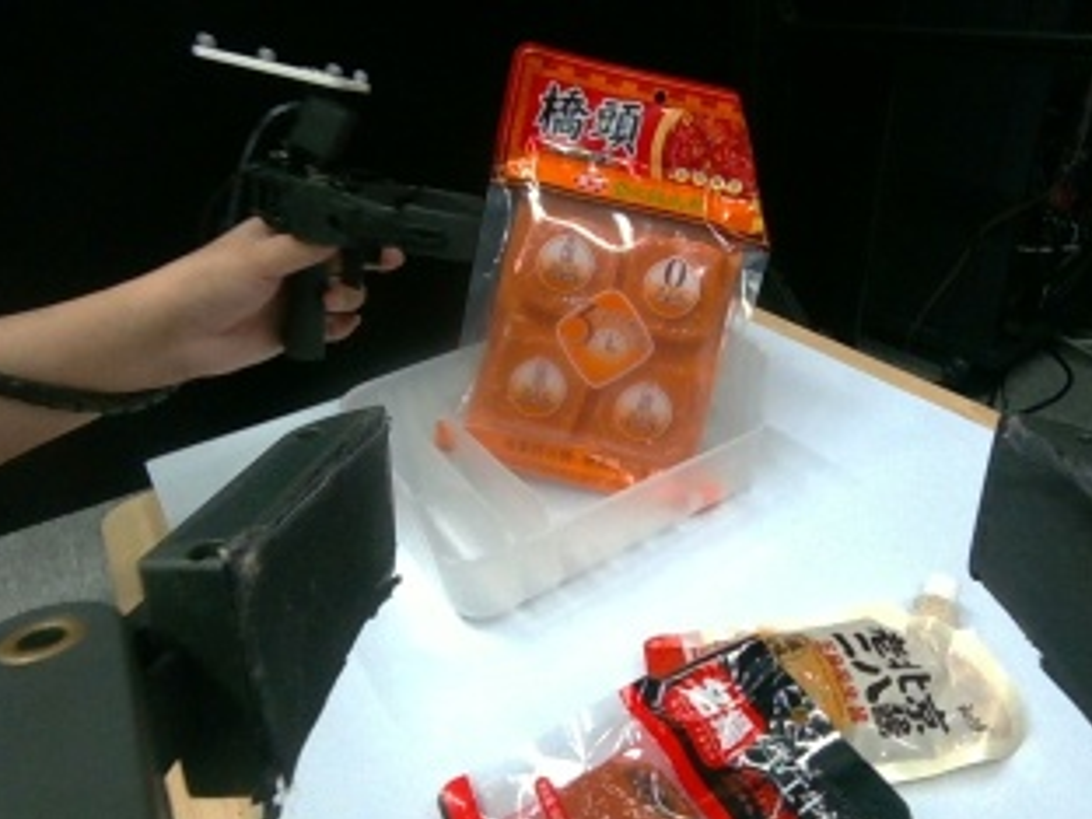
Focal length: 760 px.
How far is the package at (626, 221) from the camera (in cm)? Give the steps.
Real span ≈ 26.3 cm
Endpoints: (578, 485), (654, 76)
Span in pixels = √((654 - 578)² + (485 - 76)²) = 416 px
Depth = focal length · real span / span in pixels = 760 · 26.3 / 416 = 48.0 cm
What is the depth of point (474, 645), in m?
0.40
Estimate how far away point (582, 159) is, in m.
0.48
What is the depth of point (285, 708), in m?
0.07
